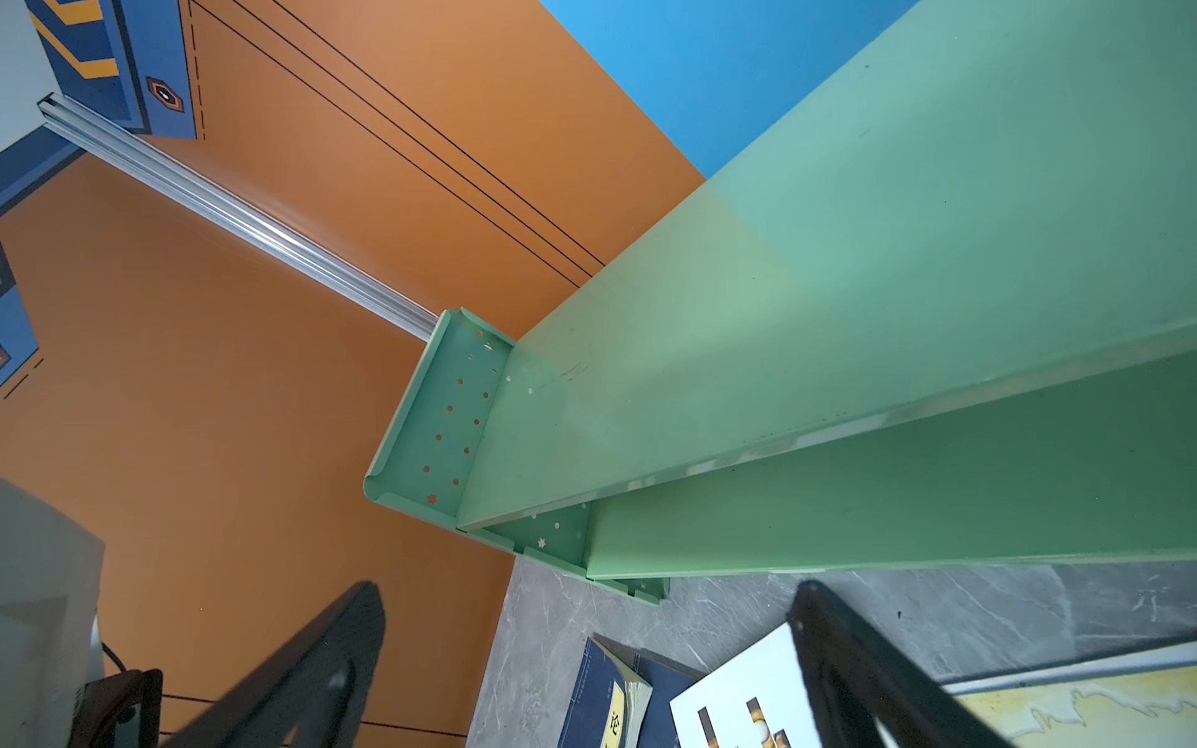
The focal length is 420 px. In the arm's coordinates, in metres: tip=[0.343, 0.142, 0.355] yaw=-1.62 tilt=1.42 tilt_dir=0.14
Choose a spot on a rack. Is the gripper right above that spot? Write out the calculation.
Rack: at (841, 325)
Going straight down, the gripper lands at: (769, 673)
Gap right in the picture ≈ 0.067 m
Gap up in the picture ≈ 0.089 m
Picture right, in the arm's axes = (cos(yaw), sin(yaw)) = (cos(-1.62), sin(-1.62)) = (-0.049, -0.999)
Picture up, in the arm's axes = (-sin(yaw), cos(yaw)) = (0.999, -0.049)
Move = gap right × picture right + gap up × picture up = 0.067 × (-0.049, -0.999) + 0.089 × (0.999, -0.049) = (0.086, -0.071) m
New position = tip + move = (0.343, 0.142) + (0.086, -0.071) = (0.429, 0.071) m
Length of the move = √(0.086² + (-0.071)²) = 0.112 m
Lined up (within 0.02 m)? 0.112 ≥ 0.02, so no
